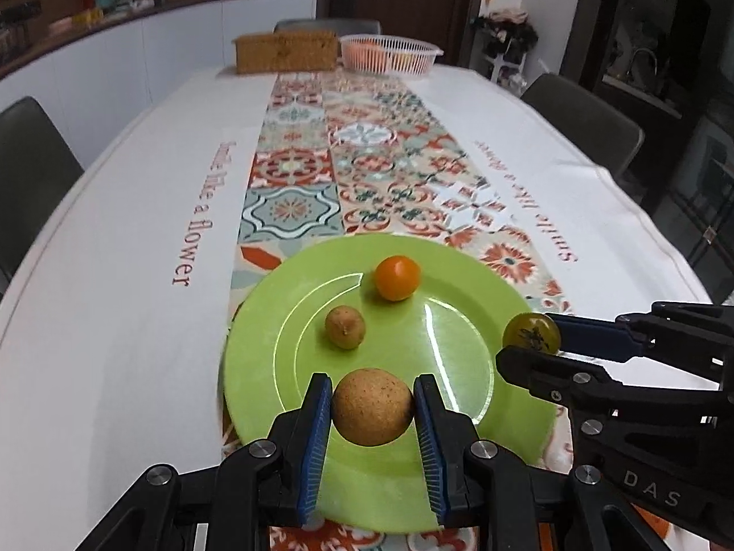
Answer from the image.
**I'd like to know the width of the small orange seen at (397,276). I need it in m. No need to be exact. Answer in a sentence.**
The true width of the small orange seen at (397,276) is 0.03 m.

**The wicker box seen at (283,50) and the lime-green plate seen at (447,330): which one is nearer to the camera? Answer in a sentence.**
Of the two, the wicker box seen at (283,50) and the lime-green plate seen at (447,330), the one nearest the camera is the lime-green plate.

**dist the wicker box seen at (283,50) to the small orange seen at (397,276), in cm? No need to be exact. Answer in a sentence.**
The estimated distance from the small orange seen at (397,276) to the wicker box seen at (283,50) is 75 cm.

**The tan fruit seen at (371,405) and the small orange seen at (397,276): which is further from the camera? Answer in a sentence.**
Comparing how far the tan fruit seen at (371,405) and the small orange seen at (397,276) are from the camera, the farther is the small orange.

